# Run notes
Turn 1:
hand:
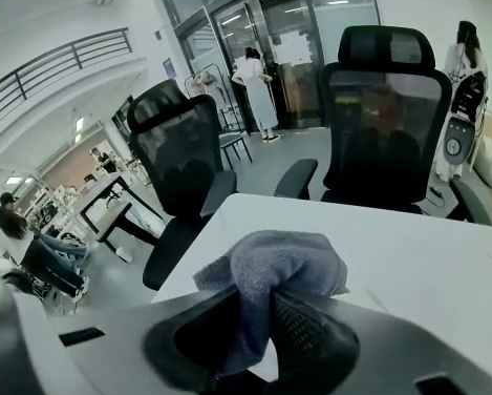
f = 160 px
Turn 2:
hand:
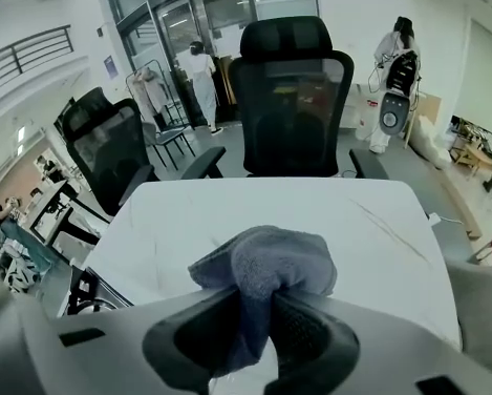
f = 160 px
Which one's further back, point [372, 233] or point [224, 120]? point [224, 120]
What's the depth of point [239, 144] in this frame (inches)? 88.5
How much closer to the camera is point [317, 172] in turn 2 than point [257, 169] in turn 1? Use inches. 53.4
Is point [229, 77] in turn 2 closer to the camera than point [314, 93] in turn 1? Yes.
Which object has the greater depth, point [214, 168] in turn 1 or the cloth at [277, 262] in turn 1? point [214, 168] in turn 1
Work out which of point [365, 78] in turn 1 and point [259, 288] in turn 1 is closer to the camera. point [259, 288] in turn 1
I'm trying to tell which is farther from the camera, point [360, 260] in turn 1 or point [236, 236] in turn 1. point [236, 236] in turn 1
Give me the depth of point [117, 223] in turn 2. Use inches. 13.6
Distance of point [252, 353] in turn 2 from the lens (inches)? 3.3
